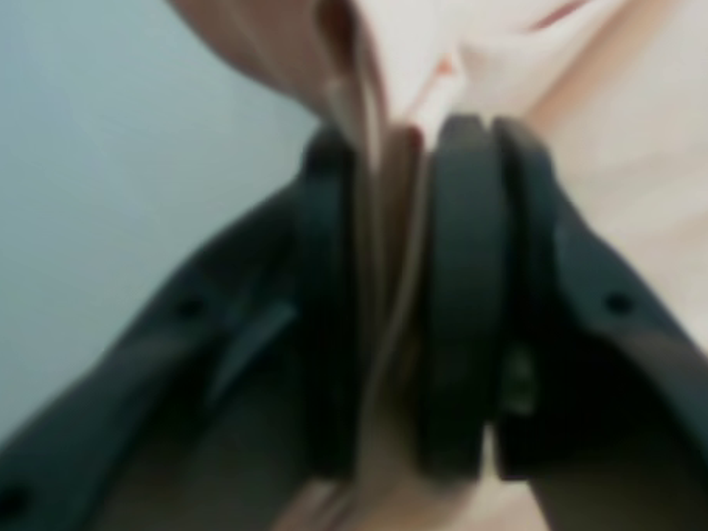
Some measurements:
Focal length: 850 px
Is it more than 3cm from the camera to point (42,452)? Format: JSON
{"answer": true}
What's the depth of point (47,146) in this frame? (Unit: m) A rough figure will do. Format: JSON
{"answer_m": 0.19}
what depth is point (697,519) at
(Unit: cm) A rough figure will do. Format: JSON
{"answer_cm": 7}
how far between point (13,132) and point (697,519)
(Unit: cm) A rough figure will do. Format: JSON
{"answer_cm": 16}
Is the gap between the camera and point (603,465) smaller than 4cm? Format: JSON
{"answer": false}
